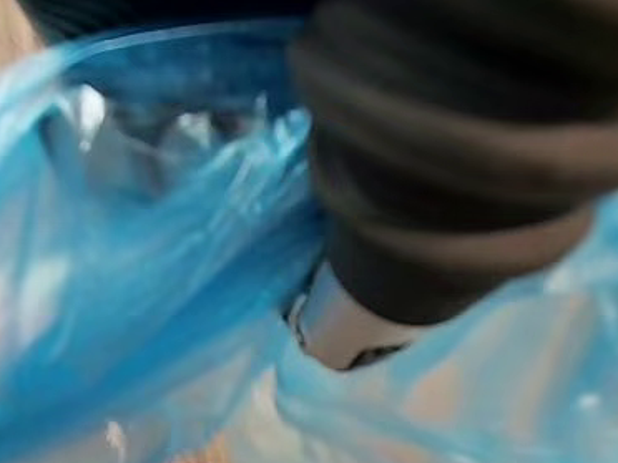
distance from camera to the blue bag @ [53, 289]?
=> 9.3 centimeters
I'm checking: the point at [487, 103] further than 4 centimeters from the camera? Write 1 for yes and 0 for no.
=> 1
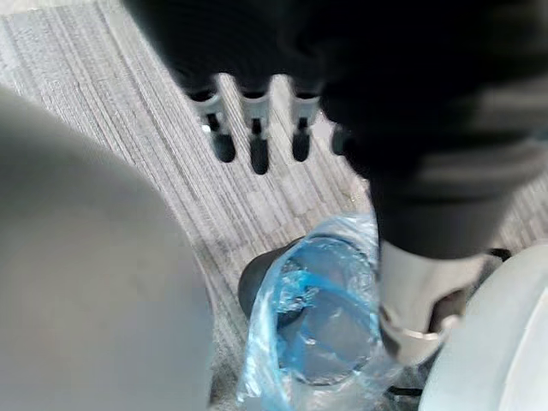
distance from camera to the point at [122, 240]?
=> 12.7 centimeters
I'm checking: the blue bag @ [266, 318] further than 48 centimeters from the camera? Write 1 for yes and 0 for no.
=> 0
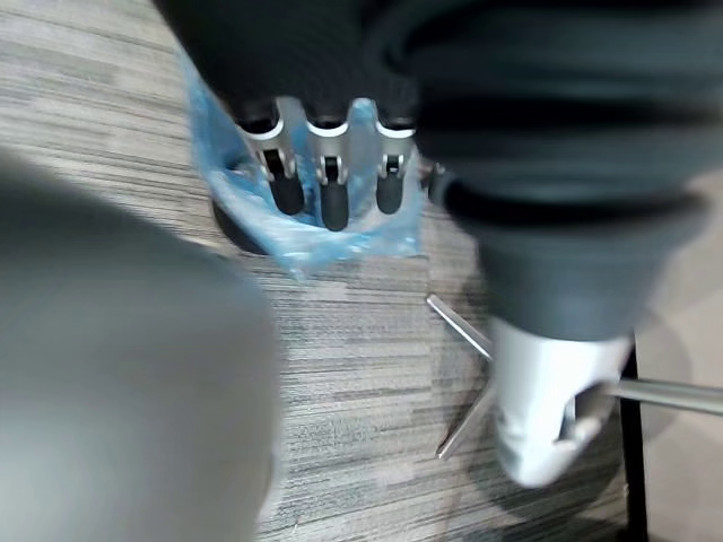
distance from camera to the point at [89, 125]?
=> 49.8 centimeters
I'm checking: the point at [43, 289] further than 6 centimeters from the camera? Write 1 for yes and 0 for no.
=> 1
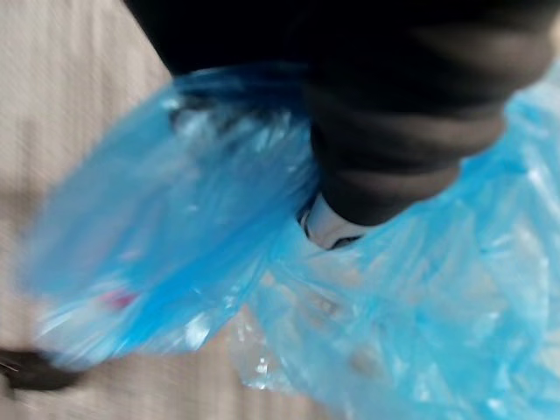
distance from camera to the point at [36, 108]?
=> 44.3 centimeters
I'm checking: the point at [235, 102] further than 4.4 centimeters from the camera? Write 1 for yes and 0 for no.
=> 1
